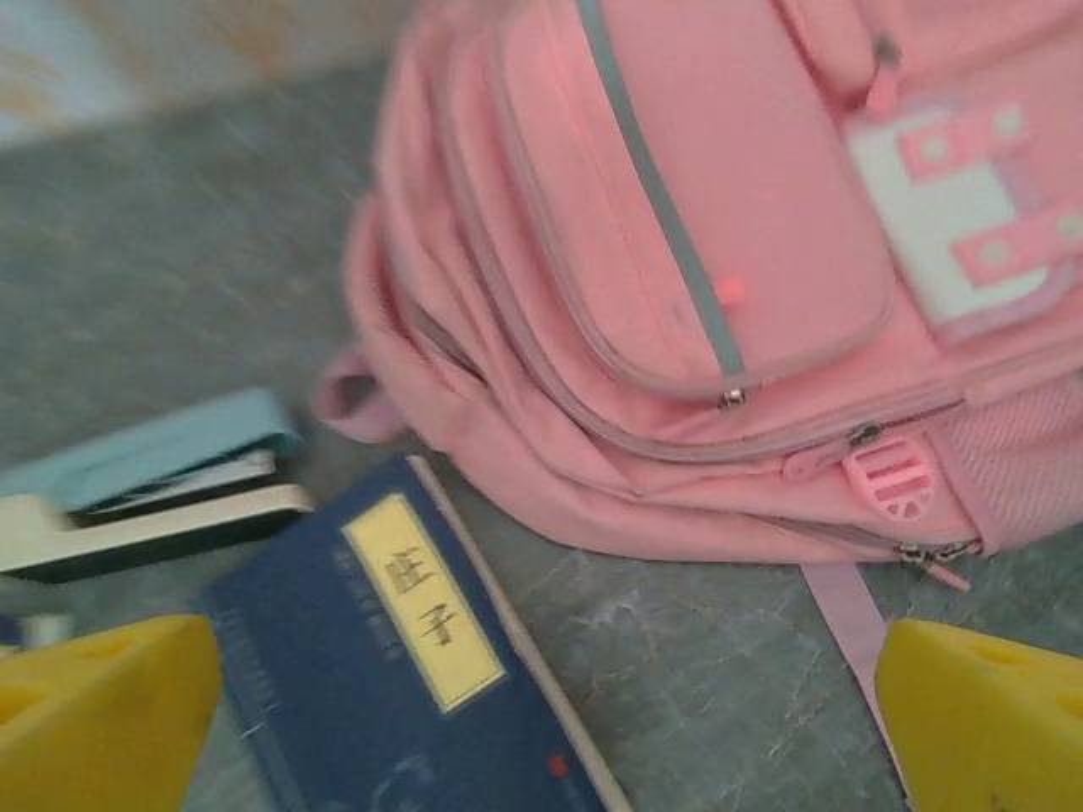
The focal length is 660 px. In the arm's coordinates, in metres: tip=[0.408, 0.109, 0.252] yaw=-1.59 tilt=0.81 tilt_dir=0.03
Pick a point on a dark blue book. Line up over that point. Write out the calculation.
Dark blue book: at (393, 689)
Where the gripper would land: (578, 647)
Error right in the image: about -0.079 m
Error up in the image: about -0.017 m
Image right, in the arm's axes = (cos(yaw), sin(yaw)) = (cos(-1.59), sin(-1.59)) = (-0.019, -1.000)
Image up, in the arm's axes = (-sin(yaw), cos(yaw)) = (1.000, -0.019)
Move = error right * image right + error up * image up = -0.079 * (-0.019, -1.000) + (-0.017) * (1.000, -0.019) = (-0.015, 0.079) m
Target = tip + move = (0.408, 0.109) + (-0.015, 0.079) = (0.393, 0.188) m
Length of the move = sqrt((-0.015)^2 + 0.079^2) = 0.080 m
Lined up already (within 0.02 m)? 0.080 >= 0.02, so no
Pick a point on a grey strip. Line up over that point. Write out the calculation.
Grey strip: at (704, 296)
Where the gripper would land: (578, 647)
Error right in the image: about 0.058 m
Error up in the image: about 0.140 m
Image right, in the arm's axes = (cos(yaw), sin(yaw)) = (cos(-1.59), sin(-1.59)) = (-0.019, -1.000)
Image up, in the arm's axes = (-sin(yaw), cos(yaw)) = (1.000, -0.019)
Move = error right * image right + error up * image up = 0.058 * (-0.019, -1.000) + 0.140 * (1.000, -0.019) = (0.139, -0.061) m
Target = tip + move = (0.408, 0.109) + (0.139, -0.061) = (0.547, 0.048) m
Length of the move = sqrt(0.139^2 + (-0.061)^2) = 0.152 m
Lined up already (within 0.02 m)? 0.152 >= 0.02, so no
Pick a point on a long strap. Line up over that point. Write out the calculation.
Long strap: at (840, 591)
Where the gripper would land: (578, 647)
Error right in the image: about 0.126 m
Error up in the image: about 0.024 m
Image right, in the arm's axes = (cos(yaw), sin(yaw)) = (cos(-1.59), sin(-1.59)) = (-0.019, -1.000)
Image up, in the arm's axes = (-sin(yaw), cos(yaw)) = (1.000, -0.019)
Move = error right * image right + error up * image up = 0.126 * (-0.019, -1.000) + 0.024 * (1.000, -0.019) = (0.022, -0.126) m
Target = tip + move = (0.408, 0.109) + (0.022, -0.126) = (0.430, -0.017) m
Length of the move = sqrt(0.022^2 + (-0.126)^2) = 0.128 m
Lined up already (within 0.02 m)? 0.128 >= 0.02, so no
